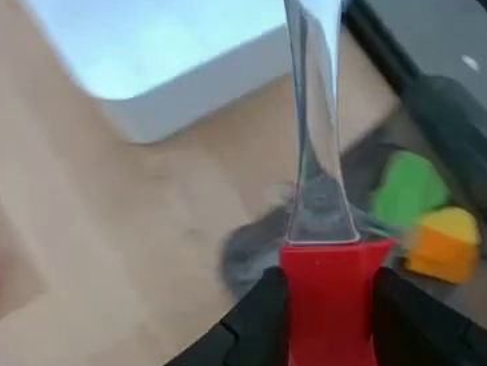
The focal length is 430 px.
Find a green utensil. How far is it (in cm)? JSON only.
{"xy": [411, 194], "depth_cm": 32.2}
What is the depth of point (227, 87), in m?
0.30
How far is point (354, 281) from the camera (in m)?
0.10
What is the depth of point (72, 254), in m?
0.29
